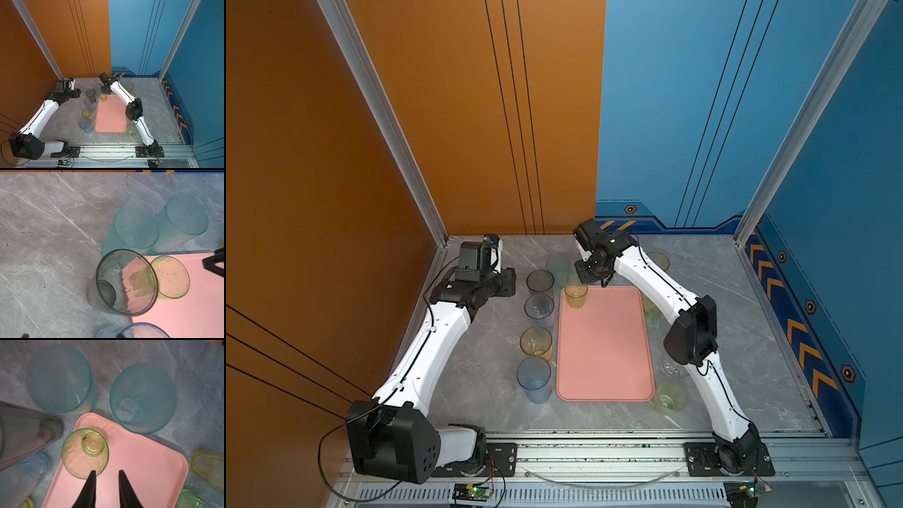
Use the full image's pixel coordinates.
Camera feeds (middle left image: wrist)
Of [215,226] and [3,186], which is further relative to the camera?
[215,226]

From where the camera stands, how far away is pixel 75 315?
295mm

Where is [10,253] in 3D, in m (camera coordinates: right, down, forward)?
(-0.223, -0.001, 0.292)

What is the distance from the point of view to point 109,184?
450 millimetres

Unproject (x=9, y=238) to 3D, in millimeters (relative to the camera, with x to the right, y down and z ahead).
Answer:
(-234, -35, 302)

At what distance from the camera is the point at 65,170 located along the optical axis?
443mm

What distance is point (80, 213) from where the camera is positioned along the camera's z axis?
0.39 metres

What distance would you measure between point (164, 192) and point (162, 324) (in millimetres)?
344

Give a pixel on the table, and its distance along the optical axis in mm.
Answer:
[3, 242], 295 mm

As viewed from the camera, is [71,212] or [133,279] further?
[71,212]

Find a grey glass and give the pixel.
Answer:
[127, 283]

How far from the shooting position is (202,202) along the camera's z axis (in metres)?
0.53

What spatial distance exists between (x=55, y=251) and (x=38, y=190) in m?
0.17

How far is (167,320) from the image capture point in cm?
35.3

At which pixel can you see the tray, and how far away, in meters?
(212, 334), 0.374 meters

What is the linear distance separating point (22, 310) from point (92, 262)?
175 mm

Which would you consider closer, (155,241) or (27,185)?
(155,241)

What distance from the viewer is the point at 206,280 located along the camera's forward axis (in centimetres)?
42.0

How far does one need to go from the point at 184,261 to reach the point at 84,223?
0.26m

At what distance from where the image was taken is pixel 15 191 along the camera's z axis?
348 millimetres
